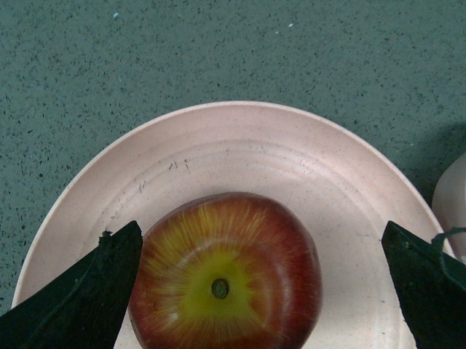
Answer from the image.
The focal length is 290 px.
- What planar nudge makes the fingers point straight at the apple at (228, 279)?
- 1.2 centimeters to the left, 1.1 centimeters down
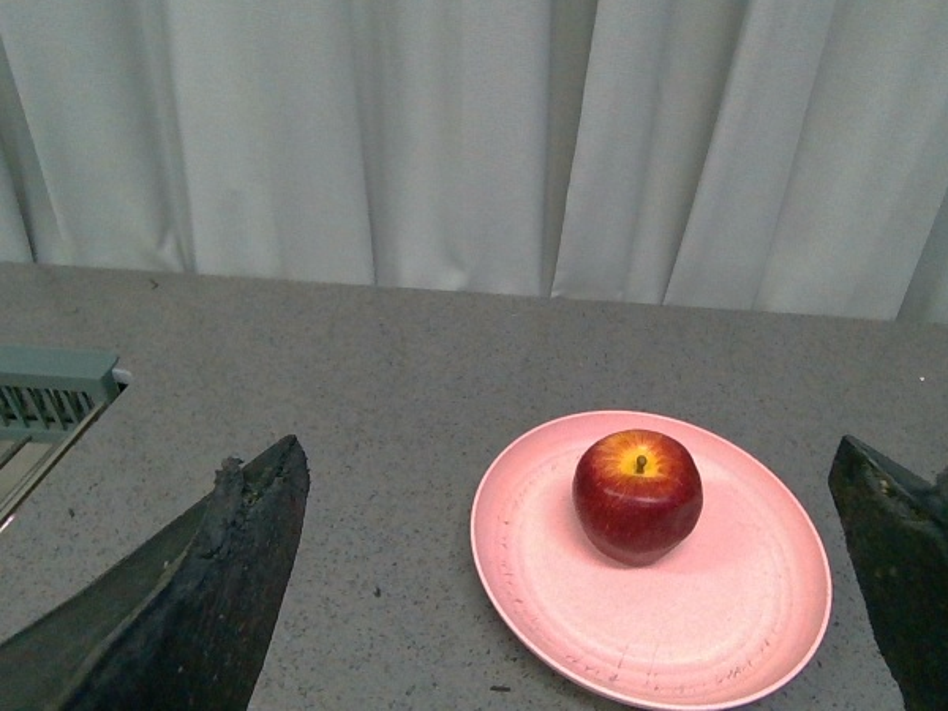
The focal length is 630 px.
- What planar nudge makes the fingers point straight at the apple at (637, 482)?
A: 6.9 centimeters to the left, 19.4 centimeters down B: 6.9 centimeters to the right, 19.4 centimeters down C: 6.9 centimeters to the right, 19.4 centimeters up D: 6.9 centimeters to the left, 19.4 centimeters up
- B: 6.9 centimeters to the right, 19.4 centimeters down
